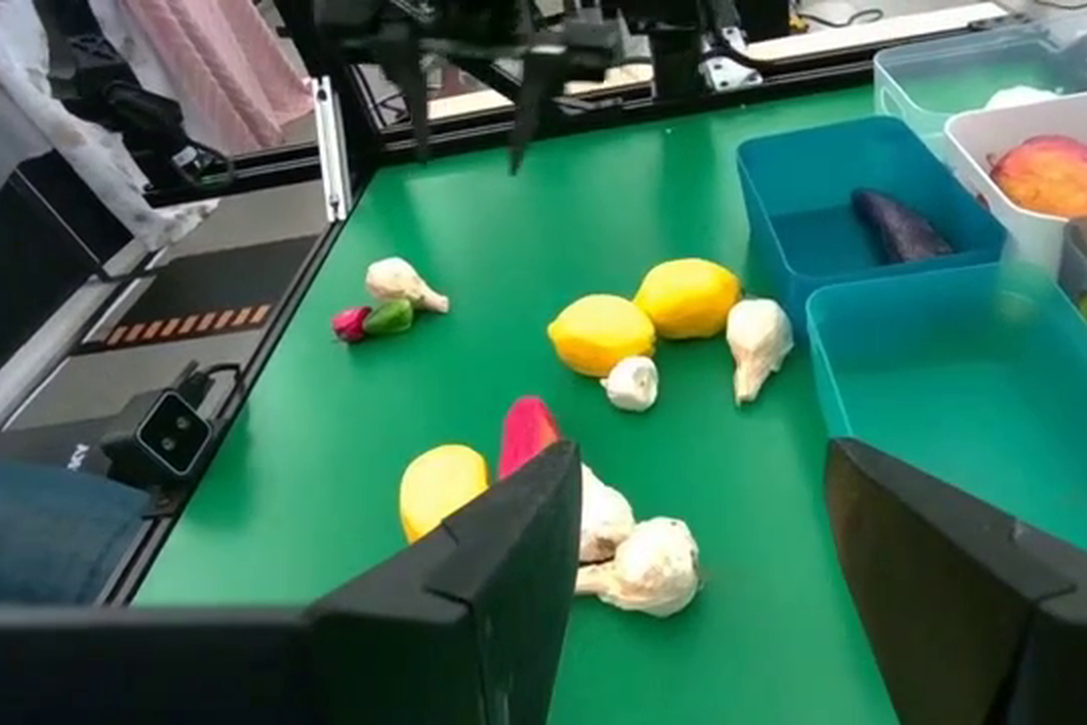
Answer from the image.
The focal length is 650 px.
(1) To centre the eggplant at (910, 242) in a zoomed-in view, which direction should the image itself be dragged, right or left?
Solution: left
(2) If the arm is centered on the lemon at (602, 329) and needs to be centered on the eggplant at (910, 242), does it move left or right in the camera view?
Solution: right
